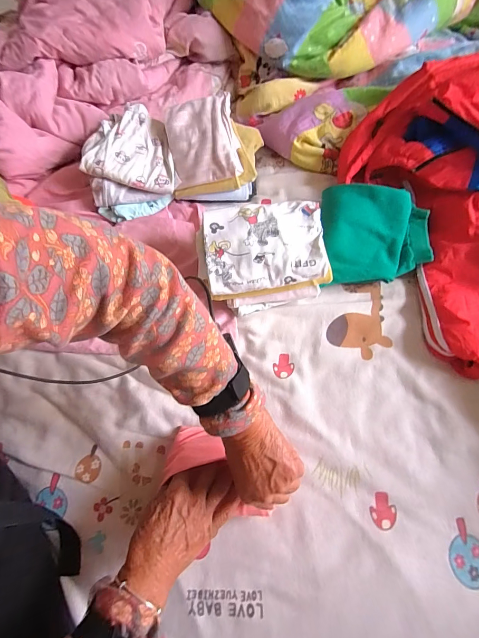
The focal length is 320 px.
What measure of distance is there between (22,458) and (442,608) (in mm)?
588

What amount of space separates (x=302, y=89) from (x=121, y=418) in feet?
2.675

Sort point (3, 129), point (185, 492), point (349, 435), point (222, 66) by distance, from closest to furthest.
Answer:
point (185, 492), point (349, 435), point (3, 129), point (222, 66)

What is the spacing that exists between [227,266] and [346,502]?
37.1 centimetres

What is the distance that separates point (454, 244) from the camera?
561 millimetres

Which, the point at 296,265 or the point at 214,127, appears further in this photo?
the point at 214,127

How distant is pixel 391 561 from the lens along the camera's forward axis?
0.404 metres

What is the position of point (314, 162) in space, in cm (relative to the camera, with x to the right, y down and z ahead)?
(16.5, -34.5, 70.7)

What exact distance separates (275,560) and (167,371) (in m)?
0.315

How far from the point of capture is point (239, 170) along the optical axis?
24.00 inches

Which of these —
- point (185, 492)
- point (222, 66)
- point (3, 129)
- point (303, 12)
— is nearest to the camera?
point (185, 492)

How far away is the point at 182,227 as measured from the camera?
622 mm

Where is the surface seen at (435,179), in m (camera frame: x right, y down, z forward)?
(0.372, -0.265, 0.608)

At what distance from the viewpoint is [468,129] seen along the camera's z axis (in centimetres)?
56.7

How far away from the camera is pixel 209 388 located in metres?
0.295

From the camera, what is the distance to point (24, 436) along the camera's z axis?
0.482 metres

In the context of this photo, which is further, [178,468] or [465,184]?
[465,184]

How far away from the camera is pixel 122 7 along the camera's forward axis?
67.2cm

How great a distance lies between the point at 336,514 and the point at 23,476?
0.444m

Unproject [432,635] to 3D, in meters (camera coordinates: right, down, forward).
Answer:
(0.226, 0.371, 0.376)

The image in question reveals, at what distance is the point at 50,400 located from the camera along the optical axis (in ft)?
1.643

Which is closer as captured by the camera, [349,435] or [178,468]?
[178,468]

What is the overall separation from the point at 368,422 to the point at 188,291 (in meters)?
0.360
